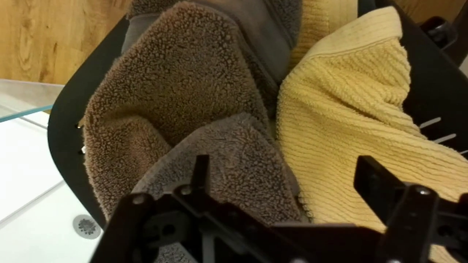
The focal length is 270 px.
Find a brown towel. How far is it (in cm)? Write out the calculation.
Position in the image: (177, 85)
Opposite edges: (85, 144), (242, 53)
Span in the image = √((242 − 85)² + (144 − 53)²) = 181 px
True span ≈ 15.3 cm
Distance = focal length × true span ÷ span in the image = 270 × 15.3 ÷ 181 = 22.8 cm
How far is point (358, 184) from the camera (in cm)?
15.9
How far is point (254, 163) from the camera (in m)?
0.213
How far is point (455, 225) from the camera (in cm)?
11.1
